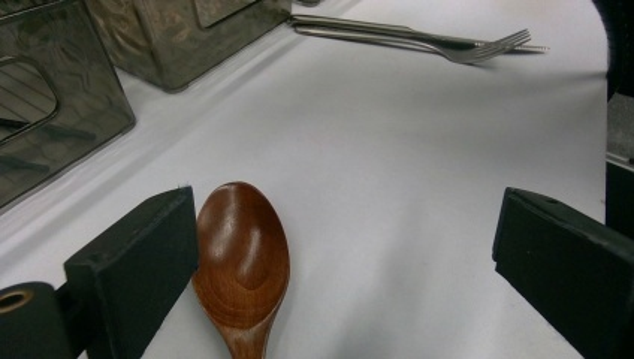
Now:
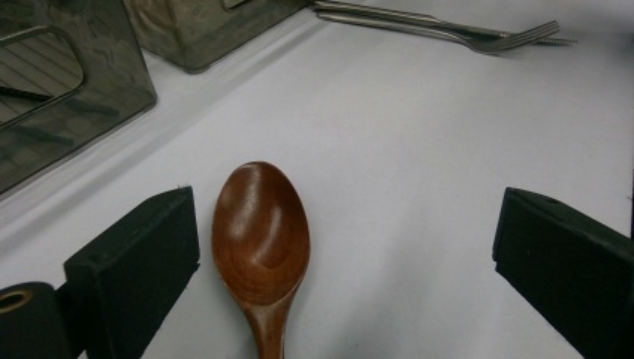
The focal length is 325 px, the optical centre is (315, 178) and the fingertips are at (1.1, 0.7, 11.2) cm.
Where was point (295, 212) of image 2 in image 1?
[274, 231]
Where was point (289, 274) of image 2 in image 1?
[269, 295]
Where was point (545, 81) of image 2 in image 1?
[519, 89]
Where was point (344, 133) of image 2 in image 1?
[324, 148]
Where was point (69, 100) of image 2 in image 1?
[45, 126]
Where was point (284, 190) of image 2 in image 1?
[263, 210]
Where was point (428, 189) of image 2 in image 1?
[410, 199]
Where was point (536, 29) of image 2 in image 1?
[509, 38]
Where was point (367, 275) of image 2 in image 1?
[350, 291]
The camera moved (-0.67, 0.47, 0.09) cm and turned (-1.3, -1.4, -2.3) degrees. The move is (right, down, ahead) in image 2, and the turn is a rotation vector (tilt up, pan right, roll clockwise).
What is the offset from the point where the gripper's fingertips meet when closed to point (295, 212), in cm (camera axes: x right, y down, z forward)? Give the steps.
Same point in image 1: (274, 231)
Lens distortion: small
With the camera's turn undone = (274, 231) rotated by (1.3, 1.4, 2.3) degrees = (280, 222)
Parallax in x = 280 - 295 = -15 px
Pixels from centre = 280 - 315 = -35 px
Depth = (focal length * move right - pixels from centre * move ahead) / parallax = (325 * (-0.67) - (-35) * 0.09) / (-15) = (-217.75 - (-3.15)) / (-15) = -214.6 / (-15) = 14.3 cm
Right of the camera = (x - centre x) * depth / focal length = (295 - 315) * 14.3 / 325 = -0.9 cm
Down from the camera = (y - centre y) * depth / focal length = (212 - 178) * 14.3 / 325 = 1.5 cm
Offset = (right, down, depth) - fingertips = (-0.9, 1.5, 14.3) - (1.1, 0.7, 11.2) = (-2.0, 0.8, 3.1) cm
Between the fingers? no
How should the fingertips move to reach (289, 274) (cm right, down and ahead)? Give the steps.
Same point in image 1: (269, 295)
Lens distortion: small
With the camera's turn undone = (269, 295) rotated by (1.3, 1.4, 2.3) degrees = (273, 285)
Parallax in x = 273 - 289 = -16 px
Pixels from centre = 273 - 315 = -42 px
Depth = (focal length * move right - pixels from centre * move ahead) / parallax = (325 * (-0.67) - (-42) * 0.09) / (-16) = (-217.75 - (-3.78)) / (-16) = -213.97 / (-16) = 13.4 cm
Right of the camera = (x - centre x) * depth / focal length = (289 - 315) * 13.4 / 325 = -1.1 cm
Down from the camera = (y - centre y) * depth / focal length = (274 - 178) * 13.4 / 325 = 4.0 cm
Offset = (right, down, depth) - fingertips = (-1.1, 4.0, 13.4) - (1.1, 0.7, 11.2) = (-2.2, 3.3, 2.2) cm
Between the fingers? no
